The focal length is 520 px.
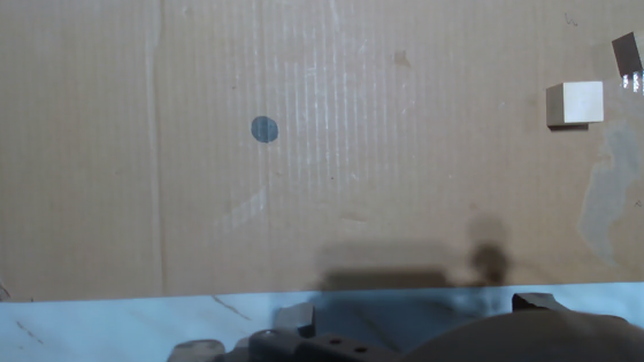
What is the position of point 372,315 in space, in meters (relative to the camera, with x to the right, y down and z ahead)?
(0.040, 0.109, 0.421)

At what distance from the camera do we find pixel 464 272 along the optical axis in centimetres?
42.0

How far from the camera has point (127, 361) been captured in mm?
423

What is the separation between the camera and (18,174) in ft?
1.374

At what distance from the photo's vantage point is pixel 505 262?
1.378 feet

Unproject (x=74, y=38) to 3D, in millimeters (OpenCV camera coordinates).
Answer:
(-197, -114, 417)

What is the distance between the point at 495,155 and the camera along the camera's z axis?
0.419 metres

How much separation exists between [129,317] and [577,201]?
373 mm

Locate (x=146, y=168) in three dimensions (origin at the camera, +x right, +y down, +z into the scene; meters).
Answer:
(-0.141, -0.010, 0.420)

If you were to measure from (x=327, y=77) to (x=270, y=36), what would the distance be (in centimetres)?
5.6

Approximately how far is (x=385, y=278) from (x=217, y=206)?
148mm

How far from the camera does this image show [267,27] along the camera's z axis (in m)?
0.419

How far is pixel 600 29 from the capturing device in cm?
41.9

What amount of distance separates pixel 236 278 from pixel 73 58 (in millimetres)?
220

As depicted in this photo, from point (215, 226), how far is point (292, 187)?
0.230 feet

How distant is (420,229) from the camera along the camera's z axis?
1.378 feet

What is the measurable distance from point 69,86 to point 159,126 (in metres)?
0.078

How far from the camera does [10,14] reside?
1.366ft
